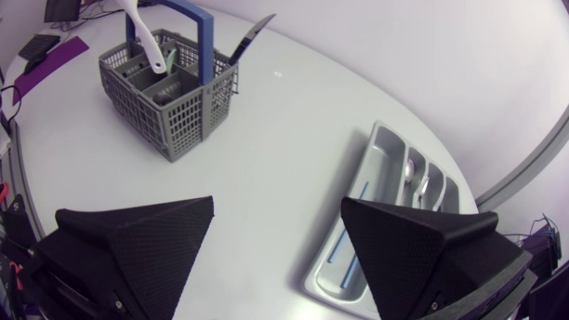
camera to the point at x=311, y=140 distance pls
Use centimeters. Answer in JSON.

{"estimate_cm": 40.7}

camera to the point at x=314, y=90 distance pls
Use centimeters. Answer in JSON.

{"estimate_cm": 51.6}

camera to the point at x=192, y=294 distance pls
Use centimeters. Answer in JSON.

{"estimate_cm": 20.4}

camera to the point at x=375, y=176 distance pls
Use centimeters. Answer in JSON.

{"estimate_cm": 39.9}

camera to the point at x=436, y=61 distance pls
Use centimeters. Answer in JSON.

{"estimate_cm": 49.5}

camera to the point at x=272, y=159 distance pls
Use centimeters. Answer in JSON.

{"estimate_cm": 35.6}

